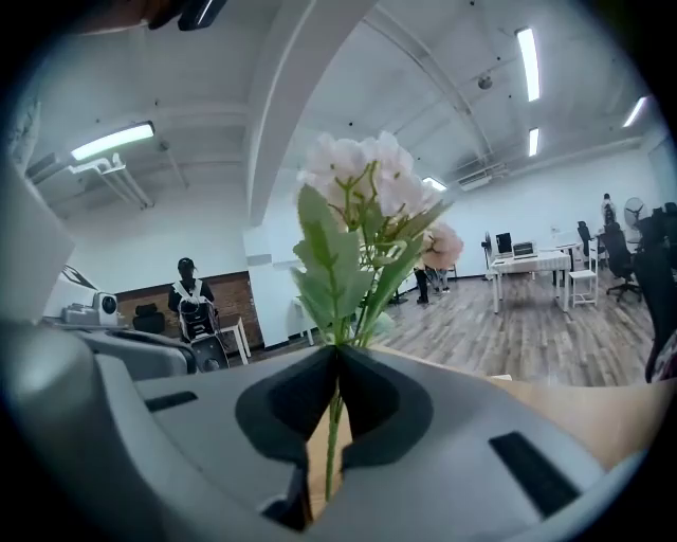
- Along the viewing direction, how far away is pixel 237,233, in meters? Answer in a sentence.
- It's 2.42 m away.
- If you measured straight from pixel 438,161 to pixel 314,340 with a ruler, what would you get, in meters? Answer in a sentence.
- The distance is about 4.96 m.
- Of pixel 443,292 and pixel 314,340, which one is farther from the camera? Answer in a sentence.
- Pixel 443,292 is farther.
- Say whether pixel 438,161 is located less than 5 m from the camera that shot this.
- Yep
